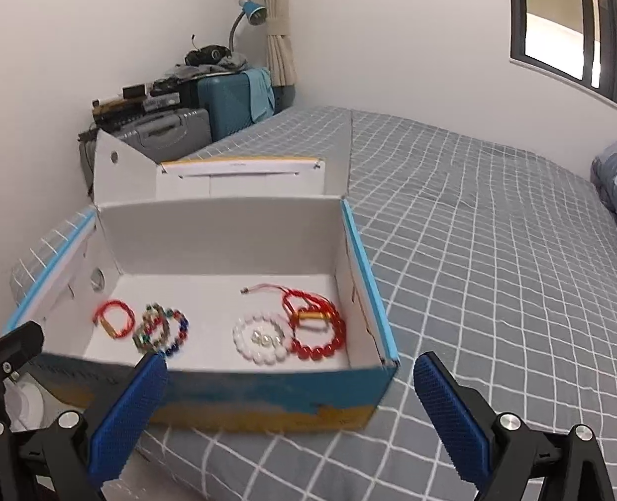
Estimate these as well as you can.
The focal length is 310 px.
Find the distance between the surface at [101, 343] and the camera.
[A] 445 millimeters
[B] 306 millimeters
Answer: B
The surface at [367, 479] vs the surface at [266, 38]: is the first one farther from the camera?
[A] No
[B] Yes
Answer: A
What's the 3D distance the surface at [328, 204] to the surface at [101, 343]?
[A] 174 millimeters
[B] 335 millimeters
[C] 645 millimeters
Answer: B
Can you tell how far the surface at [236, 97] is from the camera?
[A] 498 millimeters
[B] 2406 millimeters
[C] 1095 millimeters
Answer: C
